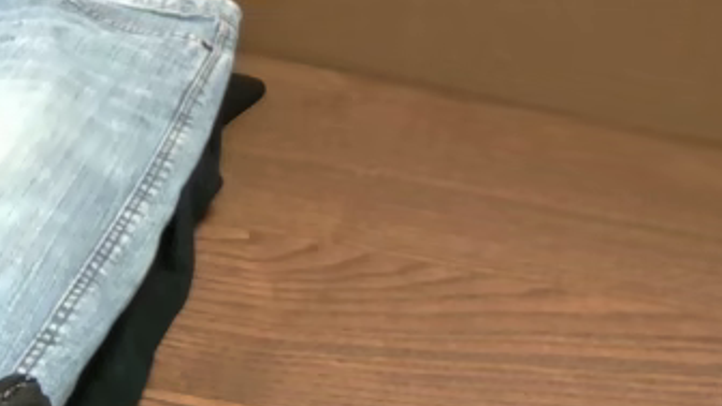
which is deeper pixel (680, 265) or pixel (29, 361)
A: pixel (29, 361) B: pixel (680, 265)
B
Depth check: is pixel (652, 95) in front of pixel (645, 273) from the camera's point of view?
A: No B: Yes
A
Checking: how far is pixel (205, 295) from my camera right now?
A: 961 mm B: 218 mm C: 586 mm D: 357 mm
D
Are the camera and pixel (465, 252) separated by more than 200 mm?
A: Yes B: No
A
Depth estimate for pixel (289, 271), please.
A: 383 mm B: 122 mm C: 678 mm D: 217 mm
A
